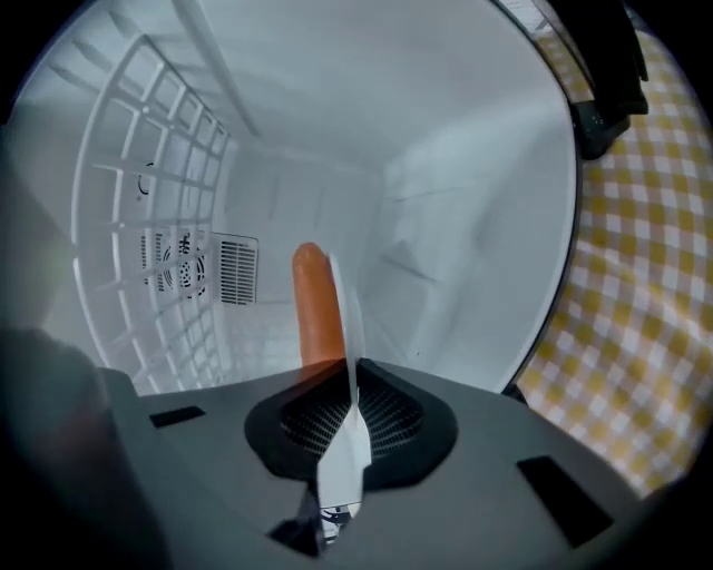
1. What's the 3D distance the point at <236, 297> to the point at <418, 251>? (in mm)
224 millimetres
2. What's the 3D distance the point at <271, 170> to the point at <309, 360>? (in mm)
199 millimetres
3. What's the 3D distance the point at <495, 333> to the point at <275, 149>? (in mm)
249 millimetres
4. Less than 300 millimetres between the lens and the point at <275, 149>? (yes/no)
yes
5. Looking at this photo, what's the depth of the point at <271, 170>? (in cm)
15.9 centimetres
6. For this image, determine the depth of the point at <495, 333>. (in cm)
6.2 centimetres
